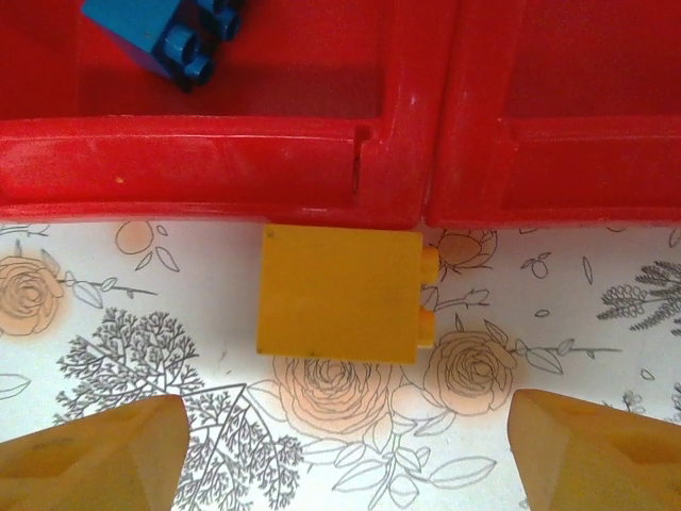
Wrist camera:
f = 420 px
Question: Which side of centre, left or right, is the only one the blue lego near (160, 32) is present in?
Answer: left

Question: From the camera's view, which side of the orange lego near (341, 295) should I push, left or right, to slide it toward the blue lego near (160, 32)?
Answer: right

